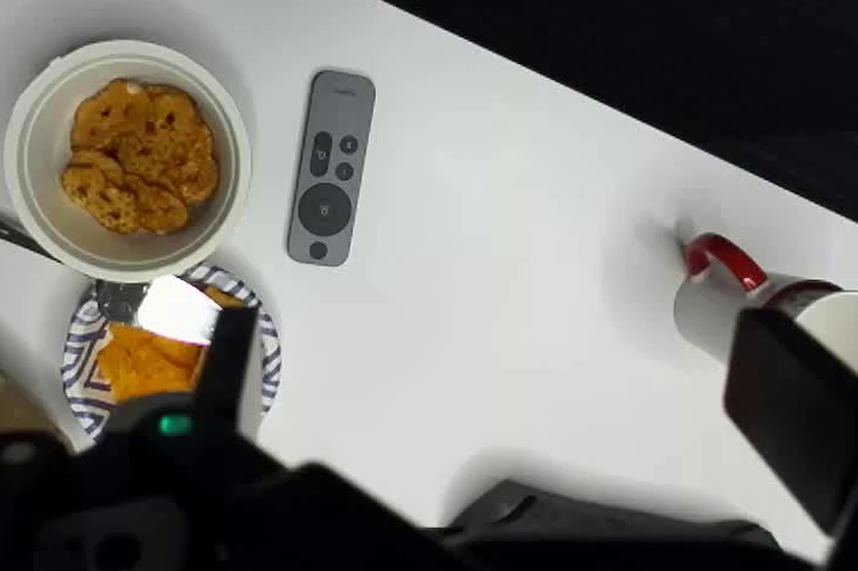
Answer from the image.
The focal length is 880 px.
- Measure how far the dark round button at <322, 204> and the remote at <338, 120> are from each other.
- About 6.2 cm, straight-line.
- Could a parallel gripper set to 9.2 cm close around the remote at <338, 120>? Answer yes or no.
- yes
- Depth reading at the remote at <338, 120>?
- 63.0 cm from the camera.
